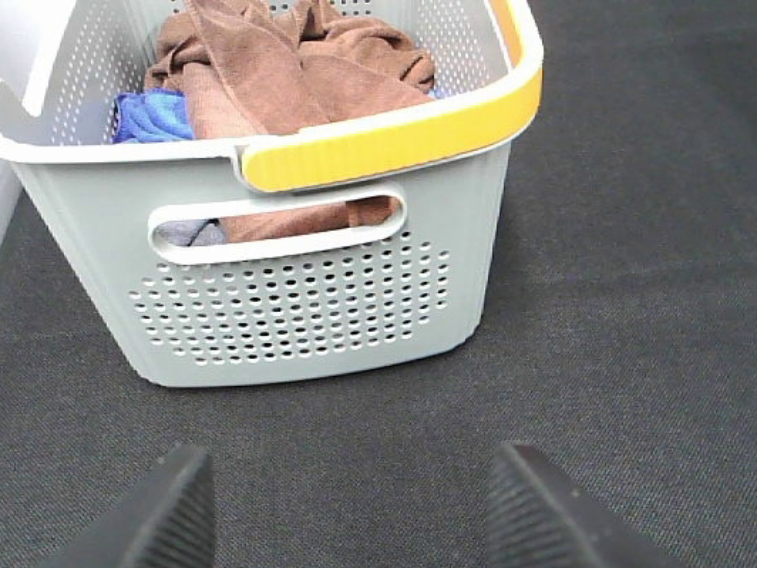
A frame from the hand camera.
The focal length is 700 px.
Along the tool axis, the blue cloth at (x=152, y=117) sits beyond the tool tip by 0.418 m.
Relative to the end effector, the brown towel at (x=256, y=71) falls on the left.
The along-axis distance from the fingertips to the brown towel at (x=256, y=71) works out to 0.433 m.
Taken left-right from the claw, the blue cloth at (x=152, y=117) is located 0.132 m to the left.
